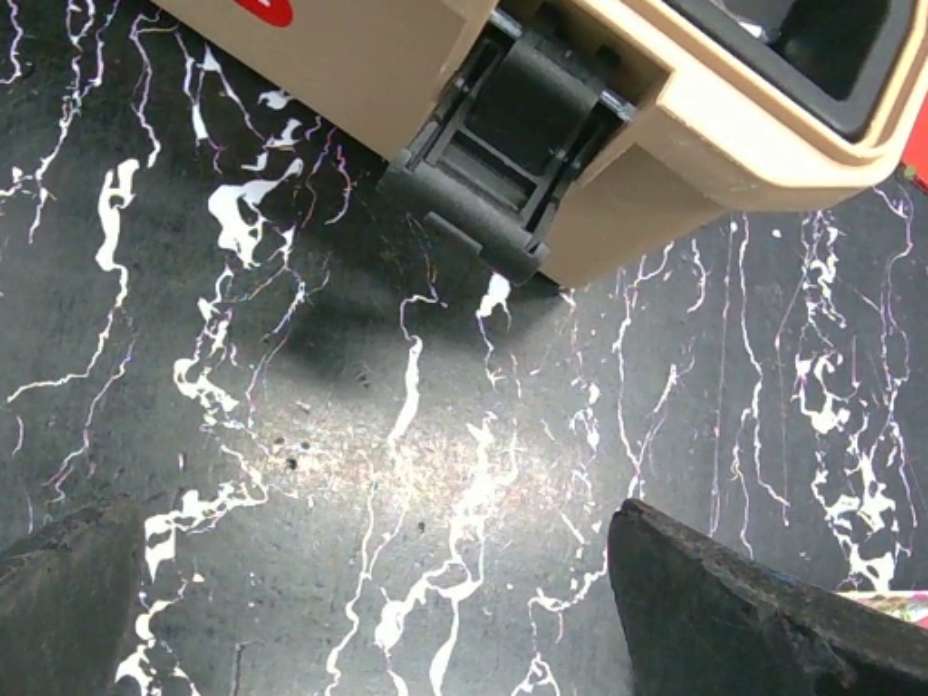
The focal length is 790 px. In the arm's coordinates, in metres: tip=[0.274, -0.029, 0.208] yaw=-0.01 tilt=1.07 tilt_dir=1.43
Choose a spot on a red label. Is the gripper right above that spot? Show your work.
Red label: at (274, 11)
Going straight down, the gripper lands at: (269, 536)
Error right in the image ≈ -0.011 m
Error up in the image ≈ 0.201 m
Image right, in the arm's axes = (cos(yaw), sin(yaw)) = (cos(-0.01), sin(-0.01)) = (1.000, -0.010)
Image up, in the arm's axes = (-sin(yaw), cos(yaw)) = (0.010, 1.000)
Move = error right · image right + error up · image up = -0.011 · (1.000, -0.010) + 0.201 · (0.010, 1.000) = (-0.009, 0.201) m
Goal = tip + move = (0.274, -0.029) + (-0.009, 0.201) = (0.265, 0.172) m
Distance to move = √((-0.009)² + 0.201²) = 0.201 m
Lined up (within 0.02 m)? 0.201 ≥ 0.02, so no
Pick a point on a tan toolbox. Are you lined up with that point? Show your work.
Tan toolbox: at (579, 111)
Going straight down, the gripper lands at: (269, 536)
Error right in the image ≈ 0.070 m
Error up in the image ≈ 0.118 m
Image right, in the arm's axes = (cos(yaw), sin(yaw)) = (cos(-0.01), sin(-0.01)) = (1.000, -0.010)
Image up, in the arm's axes = (-sin(yaw), cos(yaw)) = (0.010, 1.000)
Move = error right · image right + error up · image up = 0.070 · (1.000, -0.010) + 0.118 · (0.010, 1.000) = (0.071, 0.117) m
Goal = tip + move = (0.274, -0.029) + (0.071, 0.117) = (0.345, 0.088) m
Distance to move = √(0.071² + 0.117²) = 0.137 m
Lined up (within 0.02 m)? 0.137 ≥ 0.02, so no
